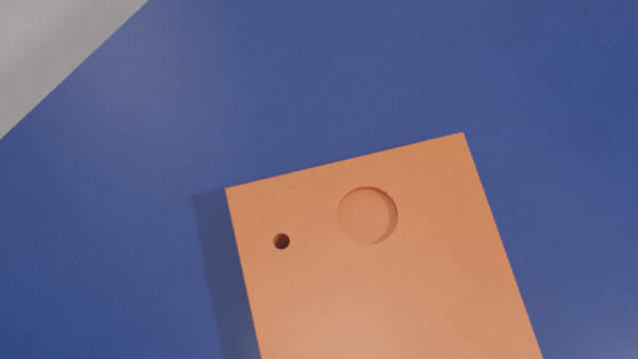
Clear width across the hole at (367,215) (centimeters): 4
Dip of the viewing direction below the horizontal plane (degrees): 70
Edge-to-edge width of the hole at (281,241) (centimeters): 1
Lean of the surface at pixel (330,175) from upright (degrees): 90
